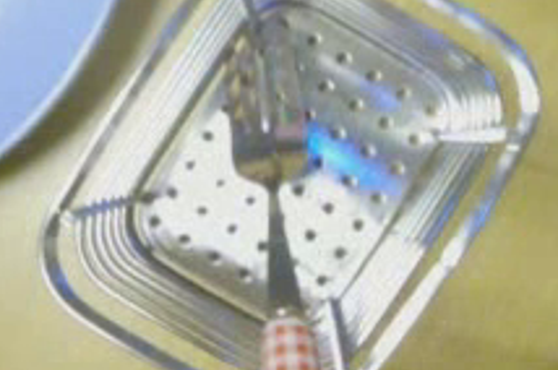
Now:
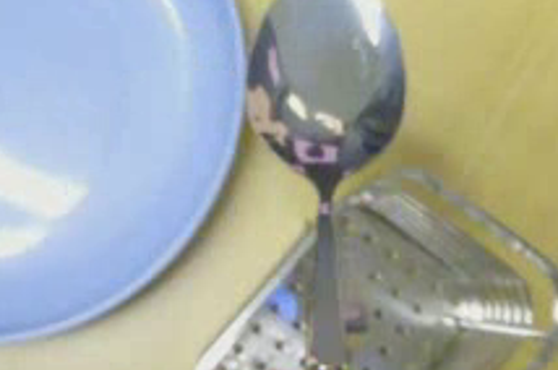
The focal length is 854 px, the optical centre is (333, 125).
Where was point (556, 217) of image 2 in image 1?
out of view
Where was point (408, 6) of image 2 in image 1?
out of view
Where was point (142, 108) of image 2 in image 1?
out of view
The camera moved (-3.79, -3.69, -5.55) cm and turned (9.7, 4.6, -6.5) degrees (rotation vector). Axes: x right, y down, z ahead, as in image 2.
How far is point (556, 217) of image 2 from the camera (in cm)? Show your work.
Same point in image 1: out of view, so can't triangulate
Estimated depth ≈ 33.8 cm
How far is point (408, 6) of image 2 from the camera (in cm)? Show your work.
Same point in image 1: out of view, so can't triangulate
Estimated depth ≈ 35.3 cm
